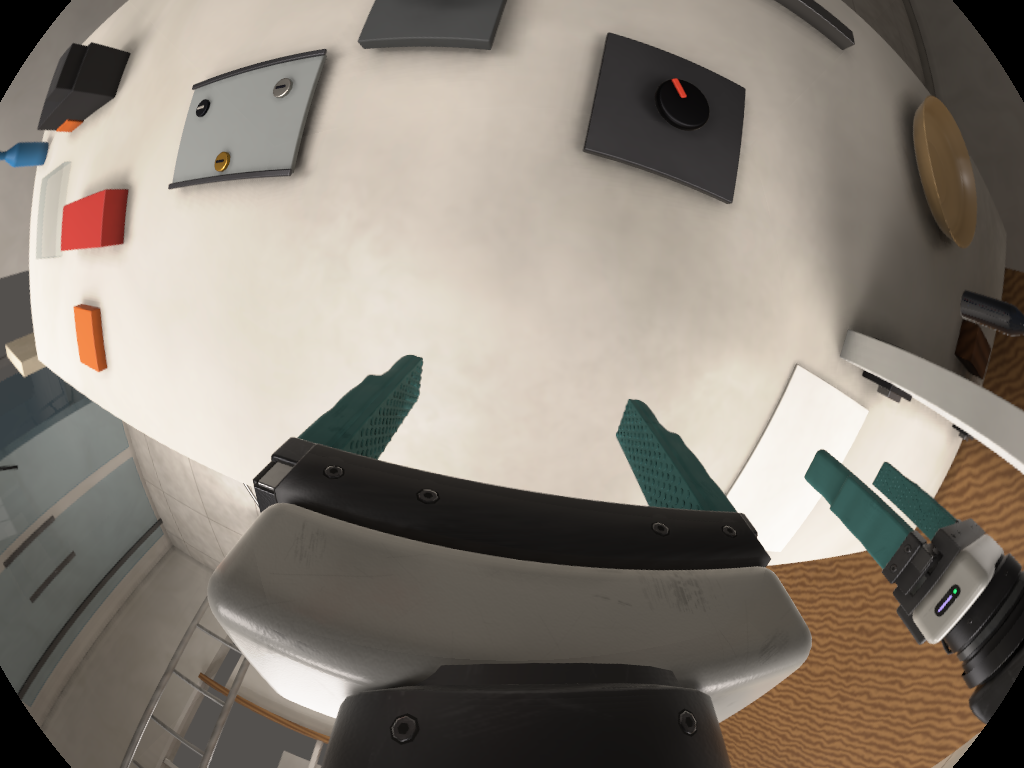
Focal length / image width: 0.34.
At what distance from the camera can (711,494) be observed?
4.06 inches

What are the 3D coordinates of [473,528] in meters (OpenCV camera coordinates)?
(-0.007, 0.026, 0.061)

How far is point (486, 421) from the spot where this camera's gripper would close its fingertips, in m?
0.178

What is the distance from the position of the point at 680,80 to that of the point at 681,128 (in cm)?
4.9

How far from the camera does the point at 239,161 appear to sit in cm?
24.5

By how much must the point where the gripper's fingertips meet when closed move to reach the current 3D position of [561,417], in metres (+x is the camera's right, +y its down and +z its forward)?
(0.044, 0.026, 0.169)

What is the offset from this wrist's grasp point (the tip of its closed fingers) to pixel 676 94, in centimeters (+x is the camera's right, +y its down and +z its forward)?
(13.3, -25.3, 1.8)

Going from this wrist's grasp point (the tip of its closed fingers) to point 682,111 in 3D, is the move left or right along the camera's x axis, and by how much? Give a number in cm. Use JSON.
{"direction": "right", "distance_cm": 13.8}

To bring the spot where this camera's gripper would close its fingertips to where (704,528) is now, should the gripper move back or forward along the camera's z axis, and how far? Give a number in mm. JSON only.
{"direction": "back", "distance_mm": 115}

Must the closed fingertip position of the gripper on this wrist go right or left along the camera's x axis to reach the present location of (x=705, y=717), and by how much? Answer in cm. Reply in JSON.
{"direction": "right", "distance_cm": 1.8}

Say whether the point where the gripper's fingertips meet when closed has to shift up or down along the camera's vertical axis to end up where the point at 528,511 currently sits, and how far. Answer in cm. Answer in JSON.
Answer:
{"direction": "down", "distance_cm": 1.8}

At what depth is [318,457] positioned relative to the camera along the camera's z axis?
6.8cm

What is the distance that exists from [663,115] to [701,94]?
0.157 feet

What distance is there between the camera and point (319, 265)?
0.997 feet

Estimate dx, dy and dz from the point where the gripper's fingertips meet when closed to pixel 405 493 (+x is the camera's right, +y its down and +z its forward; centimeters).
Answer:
(-2.7, 1.4, -12.0)

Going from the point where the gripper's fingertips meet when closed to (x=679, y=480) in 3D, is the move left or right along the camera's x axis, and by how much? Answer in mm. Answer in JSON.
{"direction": "right", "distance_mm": 54}

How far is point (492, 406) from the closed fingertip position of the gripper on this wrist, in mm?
169

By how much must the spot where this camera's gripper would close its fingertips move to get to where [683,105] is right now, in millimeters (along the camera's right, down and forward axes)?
(139, -244, 22)

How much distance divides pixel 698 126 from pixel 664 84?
47mm

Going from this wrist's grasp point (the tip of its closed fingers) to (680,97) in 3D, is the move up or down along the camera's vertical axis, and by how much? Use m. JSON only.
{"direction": "up", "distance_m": 0.251}
